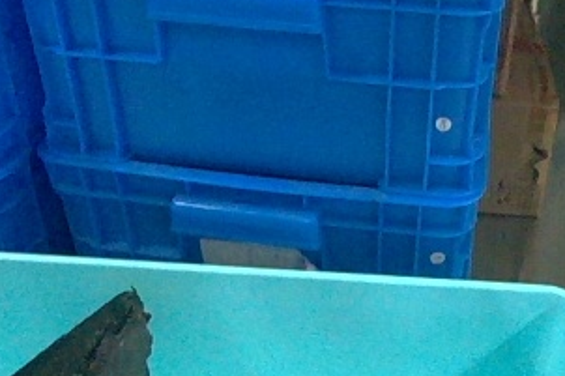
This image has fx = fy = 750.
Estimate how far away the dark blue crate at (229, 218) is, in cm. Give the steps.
True span ≈ 29.8 cm
Opposite edges: (65, 202), (472, 243)
Span in pixels = sqrt((472 - 65)^2 + (243 - 202)^2) = 409 px
Distance = focal length * true span / span in pixels = 750 * 29.8 / 409 = 54.6 cm
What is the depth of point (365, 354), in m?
0.367
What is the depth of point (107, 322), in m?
0.090
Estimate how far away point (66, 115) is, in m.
0.512
